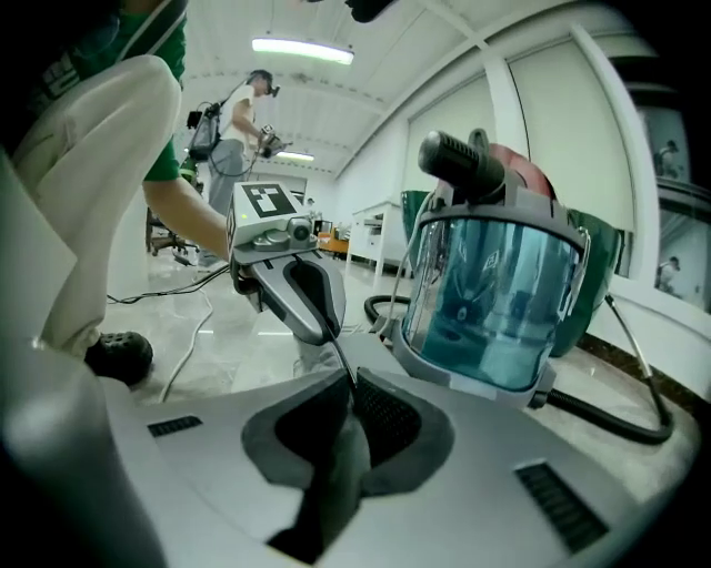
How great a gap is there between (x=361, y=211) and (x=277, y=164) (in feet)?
15.336

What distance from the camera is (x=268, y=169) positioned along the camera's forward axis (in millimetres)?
4393

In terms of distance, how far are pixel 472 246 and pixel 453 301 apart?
0.078 meters

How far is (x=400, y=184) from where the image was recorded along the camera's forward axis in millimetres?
2223

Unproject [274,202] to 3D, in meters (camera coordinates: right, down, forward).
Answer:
(-0.098, -0.101, 0.178)

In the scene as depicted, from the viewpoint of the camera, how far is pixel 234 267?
0.163m

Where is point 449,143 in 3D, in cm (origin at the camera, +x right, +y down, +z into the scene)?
(9.4, -14.3, 12.4)

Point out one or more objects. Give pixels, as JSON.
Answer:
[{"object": "clear blue drum", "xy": [500, 300]}]

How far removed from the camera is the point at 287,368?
0.296 metres

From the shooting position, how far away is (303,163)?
4.443 meters

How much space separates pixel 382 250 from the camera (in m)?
1.646

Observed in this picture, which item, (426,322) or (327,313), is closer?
(327,313)

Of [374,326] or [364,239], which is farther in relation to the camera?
[364,239]

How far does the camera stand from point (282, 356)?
1.074 ft

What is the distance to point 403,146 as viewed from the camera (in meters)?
2.071

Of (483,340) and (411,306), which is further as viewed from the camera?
(411,306)

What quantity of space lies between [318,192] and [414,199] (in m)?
5.199

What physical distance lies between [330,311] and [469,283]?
179 millimetres
